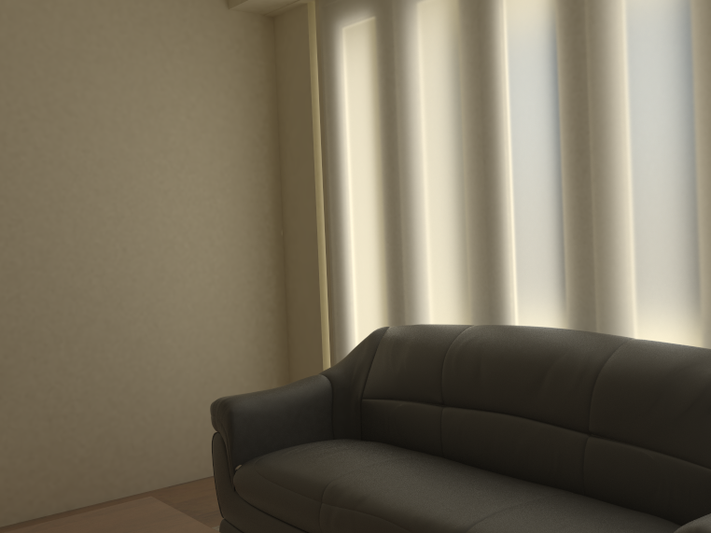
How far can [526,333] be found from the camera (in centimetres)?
310

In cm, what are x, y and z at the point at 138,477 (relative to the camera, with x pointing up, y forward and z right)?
(-110, 433, -113)

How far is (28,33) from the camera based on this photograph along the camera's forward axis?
3957mm

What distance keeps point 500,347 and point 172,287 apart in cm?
204

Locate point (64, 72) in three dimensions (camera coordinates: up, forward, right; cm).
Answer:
(96, 407, -144)

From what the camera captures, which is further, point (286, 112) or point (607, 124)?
point (286, 112)

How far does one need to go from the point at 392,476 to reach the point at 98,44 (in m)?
2.68

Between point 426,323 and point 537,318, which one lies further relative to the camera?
point 426,323

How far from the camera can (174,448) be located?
446cm

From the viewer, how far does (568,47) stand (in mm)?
3201

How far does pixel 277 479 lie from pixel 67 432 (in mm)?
1508

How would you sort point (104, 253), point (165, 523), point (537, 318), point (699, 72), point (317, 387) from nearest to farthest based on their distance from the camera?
point (165, 523) → point (699, 72) → point (537, 318) → point (317, 387) → point (104, 253)

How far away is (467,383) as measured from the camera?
3148mm

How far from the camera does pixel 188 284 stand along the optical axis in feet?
14.8

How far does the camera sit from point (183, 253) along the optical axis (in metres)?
4.48

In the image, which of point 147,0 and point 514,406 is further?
point 147,0

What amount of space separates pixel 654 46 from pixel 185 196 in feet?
8.39

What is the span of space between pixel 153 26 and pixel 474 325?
2372mm

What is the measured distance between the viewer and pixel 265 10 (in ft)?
15.4

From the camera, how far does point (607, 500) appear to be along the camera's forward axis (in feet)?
8.72

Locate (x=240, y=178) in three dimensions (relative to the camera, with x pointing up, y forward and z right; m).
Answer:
(0.50, 4.70, -0.66)

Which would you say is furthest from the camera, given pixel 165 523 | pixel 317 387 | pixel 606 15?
pixel 317 387

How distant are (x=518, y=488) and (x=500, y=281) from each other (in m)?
1.08
